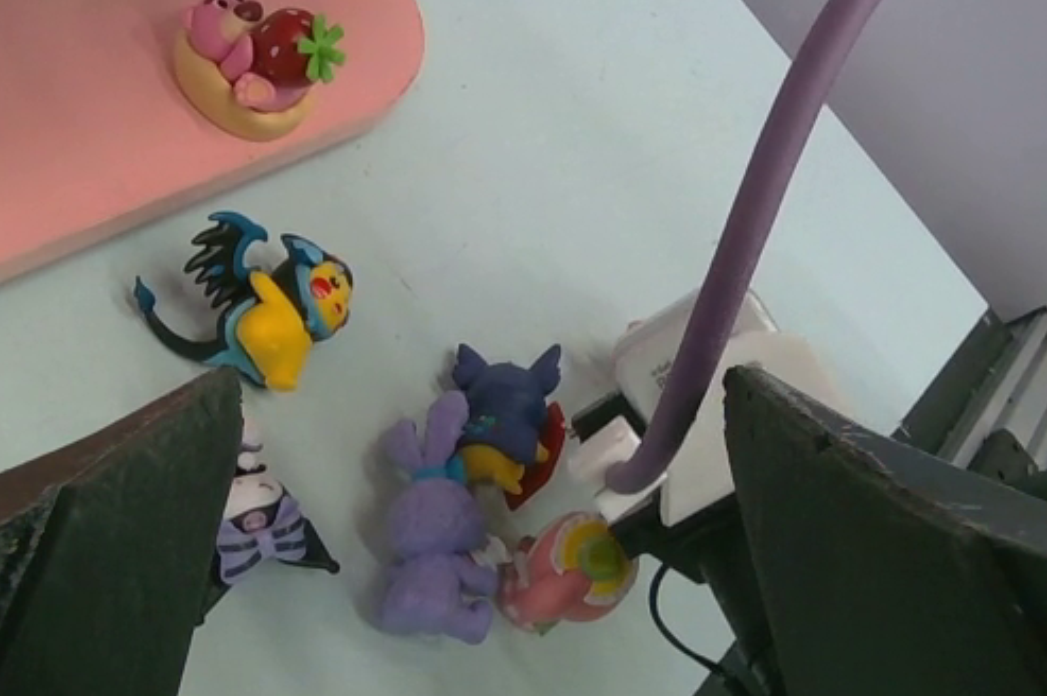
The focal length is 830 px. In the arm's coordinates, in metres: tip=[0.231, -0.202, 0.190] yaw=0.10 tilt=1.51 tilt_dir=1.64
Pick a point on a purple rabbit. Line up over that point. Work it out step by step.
Purple rabbit: pixel (432, 520)
Spot straight below the gripper: (225, 617)
Offset right in the image ≈ 0.059 m
Offset up in the image ≈ 0.032 m
Image right, in the arm's axes = (cos(yaw), sin(yaw)) = (cos(0.10), sin(0.10)) = (0.995, 0.100)
Image up, in the arm's axes = (-sin(yaw), cos(yaw)) = (-0.100, 0.995)
Move = offset right × image right + offset up × image up = 0.059 × (0.995, 0.100) + 0.032 × (-0.100, 0.995) = (0.056, 0.038) m
Goal = tip + move = (0.231, -0.202) + (0.056, 0.038) = (0.287, -0.164) m
Length of the move = √(0.056² + 0.038²) = 0.068 m
Lined up already (within 0.02 m)? 0.068 ≥ 0.02, so no
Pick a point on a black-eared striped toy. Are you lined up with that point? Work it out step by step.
Black-eared striped toy: pixel (258, 506)
Spot straight below the gripper: (225, 617)
Offset right in the image ≈ -0.002 m
Offset up in the image ≈ 0.028 m
Image right, in the arm's axes = (cos(yaw), sin(yaw)) = (cos(0.10), sin(0.10)) = (0.995, 0.100)
Image up, in the arm's axes = (-sin(yaw), cos(yaw)) = (-0.100, 0.995)
Move = offset right × image right + offset up × image up = -0.002 × (0.995, 0.100) + 0.028 × (-0.100, 0.995) = (-0.005, 0.028) m
Goal = tip + move = (0.231, -0.202) + (-0.005, 0.028) = (0.226, -0.174) m
Length of the move = √((-0.005)² + 0.028²) = 0.028 m
Lined up (within 0.02 m)? 0.028 ≥ 0.02, so no
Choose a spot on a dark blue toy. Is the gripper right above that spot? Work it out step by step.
Dark blue toy: pixel (506, 393)
Spot straight below the gripper: (225, 617)
Offset right in the image ≈ 0.093 m
Offset up in the image ≈ 0.093 m
Image right, in the arm's axes = (cos(yaw), sin(yaw)) = (cos(0.10), sin(0.10)) = (0.995, 0.100)
Image up, in the arm's axes = (-sin(yaw), cos(yaw)) = (-0.100, 0.995)
Move = offset right × image right + offset up × image up = 0.093 × (0.995, 0.100) + 0.093 × (-0.100, 0.995) = (0.083, 0.102) m
Goal = tip + move = (0.231, -0.202) + (0.083, 0.102) = (0.314, -0.100) m
Length of the move = √(0.083² + 0.102²) = 0.132 m
Lined up (within 0.02 m)? 0.132 ≥ 0.02, so no
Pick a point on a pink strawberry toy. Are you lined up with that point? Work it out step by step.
Pink strawberry toy: pixel (251, 60)
Spot straight below the gripper: (225, 617)
Offset right in the image ≈ -0.041 m (measured parallel to the ground, though from here the point appears right of the landing spot)
Offset up in the image ≈ 0.191 m
Image right, in the arm's axes = (cos(yaw), sin(yaw)) = (cos(0.10), sin(0.10)) = (0.995, 0.100)
Image up, in the arm's axes = (-sin(yaw), cos(yaw)) = (-0.100, 0.995)
Move = offset right × image right + offset up × image up = -0.041 × (0.995, 0.100) + 0.191 × (-0.100, 0.995) = (-0.060, 0.186) m
Goal = tip + move = (0.231, -0.202) + (-0.060, 0.186) = (0.171, -0.016) m
Length of the move = √((-0.060)² + 0.186²) = 0.195 m
Lined up (within 0.02 m)? 0.195 ≥ 0.02, so no
